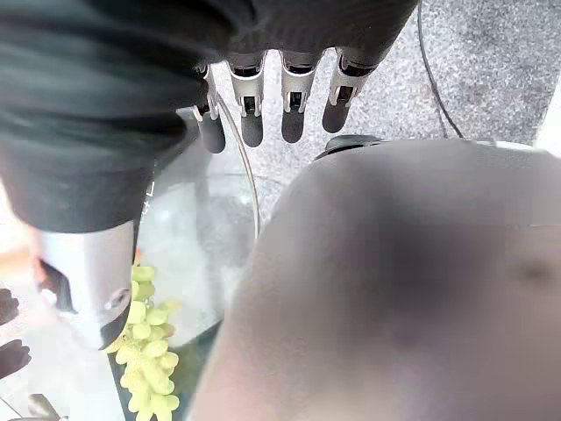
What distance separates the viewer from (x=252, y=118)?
5.17 inches

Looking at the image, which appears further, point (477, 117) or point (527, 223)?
point (477, 117)

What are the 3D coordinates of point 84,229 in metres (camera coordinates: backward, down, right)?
(-0.066, 0.001, -0.043)

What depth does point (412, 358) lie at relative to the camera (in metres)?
0.081

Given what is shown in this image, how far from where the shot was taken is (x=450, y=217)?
0.115m

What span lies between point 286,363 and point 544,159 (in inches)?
6.33

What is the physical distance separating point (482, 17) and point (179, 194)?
76.4cm

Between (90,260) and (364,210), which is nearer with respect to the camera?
(90,260)

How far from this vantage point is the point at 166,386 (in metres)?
0.386

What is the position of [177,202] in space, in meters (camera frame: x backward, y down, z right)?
(-0.779, -0.063, -0.250)

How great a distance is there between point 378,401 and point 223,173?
2.324 ft

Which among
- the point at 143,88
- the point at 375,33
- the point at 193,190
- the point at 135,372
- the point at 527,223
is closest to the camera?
the point at 143,88

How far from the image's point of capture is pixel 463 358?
0.260 ft

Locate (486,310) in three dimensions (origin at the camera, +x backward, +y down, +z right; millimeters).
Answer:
(-87, 27, 68)

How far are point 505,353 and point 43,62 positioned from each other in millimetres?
125

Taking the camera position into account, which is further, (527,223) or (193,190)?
(193,190)

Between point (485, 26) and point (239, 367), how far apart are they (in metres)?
0.743

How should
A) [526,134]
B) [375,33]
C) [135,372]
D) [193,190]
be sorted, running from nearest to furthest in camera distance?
[375,33] < [135,372] < [526,134] < [193,190]

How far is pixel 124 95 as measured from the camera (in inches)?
1.76

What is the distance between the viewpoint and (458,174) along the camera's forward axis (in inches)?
5.29

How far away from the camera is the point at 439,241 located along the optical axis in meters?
0.107

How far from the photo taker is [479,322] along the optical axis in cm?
8.5

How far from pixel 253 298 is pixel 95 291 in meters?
0.052
